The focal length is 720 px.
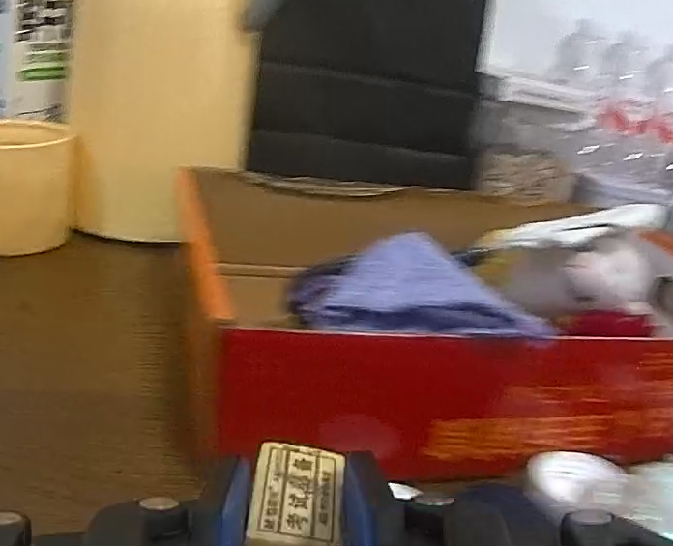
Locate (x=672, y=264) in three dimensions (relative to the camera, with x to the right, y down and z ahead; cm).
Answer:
(23.3, -0.7, 46.3)

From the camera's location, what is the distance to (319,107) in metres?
0.646

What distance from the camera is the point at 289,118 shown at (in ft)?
2.115

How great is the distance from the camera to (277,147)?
2.134 feet

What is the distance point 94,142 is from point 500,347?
0.338 m

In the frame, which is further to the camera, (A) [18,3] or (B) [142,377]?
(A) [18,3]

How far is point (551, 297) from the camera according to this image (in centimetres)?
40.8

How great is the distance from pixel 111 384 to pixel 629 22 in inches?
28.89

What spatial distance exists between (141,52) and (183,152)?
0.251 ft

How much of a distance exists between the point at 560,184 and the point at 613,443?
0.432 m

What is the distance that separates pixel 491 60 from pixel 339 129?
9.17 inches

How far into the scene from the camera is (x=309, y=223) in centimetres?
47.3

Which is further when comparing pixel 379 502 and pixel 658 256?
pixel 658 256

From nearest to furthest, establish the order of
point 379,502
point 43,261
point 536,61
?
1. point 379,502
2. point 43,261
3. point 536,61

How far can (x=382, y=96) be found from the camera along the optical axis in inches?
25.62

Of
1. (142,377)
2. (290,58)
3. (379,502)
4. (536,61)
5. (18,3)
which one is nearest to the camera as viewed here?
(379,502)

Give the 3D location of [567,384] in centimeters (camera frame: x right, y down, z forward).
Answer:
(9.5, 4.5, 28.4)

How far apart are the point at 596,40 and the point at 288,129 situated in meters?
0.384

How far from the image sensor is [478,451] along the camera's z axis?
28.8 cm

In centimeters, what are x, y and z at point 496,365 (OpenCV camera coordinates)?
(6.1, 3.5, 27.0)

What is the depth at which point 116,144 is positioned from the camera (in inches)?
18.88

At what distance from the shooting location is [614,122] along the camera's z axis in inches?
30.23

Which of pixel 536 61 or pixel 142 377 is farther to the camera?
pixel 536 61
